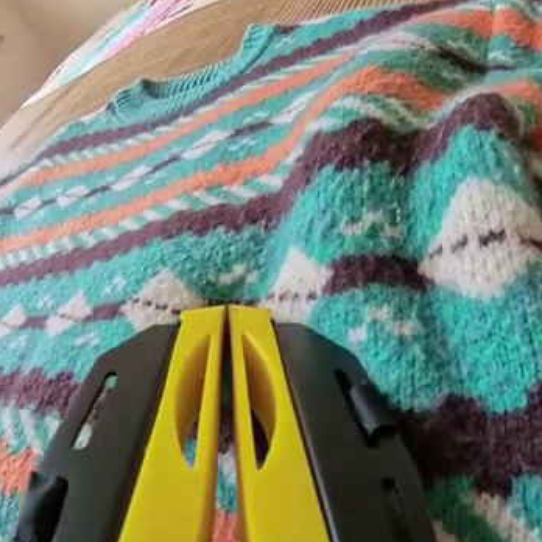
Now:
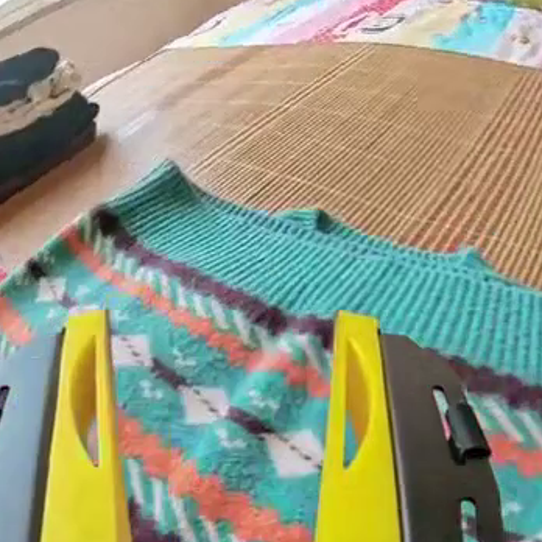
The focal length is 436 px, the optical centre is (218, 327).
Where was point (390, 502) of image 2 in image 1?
moved
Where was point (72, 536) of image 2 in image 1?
moved
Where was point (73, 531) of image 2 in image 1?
moved
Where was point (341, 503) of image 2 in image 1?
moved
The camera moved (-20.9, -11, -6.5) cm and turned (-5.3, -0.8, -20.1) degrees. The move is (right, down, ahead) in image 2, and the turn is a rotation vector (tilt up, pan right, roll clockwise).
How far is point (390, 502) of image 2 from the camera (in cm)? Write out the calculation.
In image 1: it moved, so can't triangulate
Estimated depth ≈ 7.0 cm
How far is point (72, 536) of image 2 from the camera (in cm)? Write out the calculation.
In image 1: it moved, so can't triangulate
Estimated depth ≈ 6.5 cm
